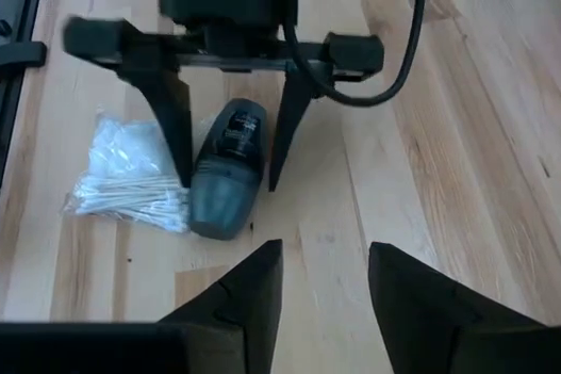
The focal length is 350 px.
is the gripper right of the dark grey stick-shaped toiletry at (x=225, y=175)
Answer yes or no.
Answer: yes
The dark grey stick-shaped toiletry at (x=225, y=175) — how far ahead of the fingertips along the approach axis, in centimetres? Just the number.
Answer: 11
